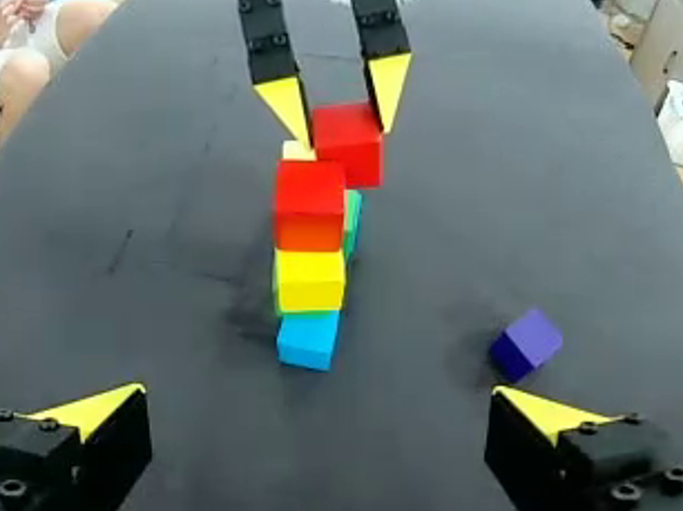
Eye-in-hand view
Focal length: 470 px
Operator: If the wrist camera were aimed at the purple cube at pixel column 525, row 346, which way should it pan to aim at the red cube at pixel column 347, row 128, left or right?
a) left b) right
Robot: a
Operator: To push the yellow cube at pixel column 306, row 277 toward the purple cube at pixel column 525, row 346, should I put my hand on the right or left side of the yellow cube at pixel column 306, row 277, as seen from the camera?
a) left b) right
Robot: a
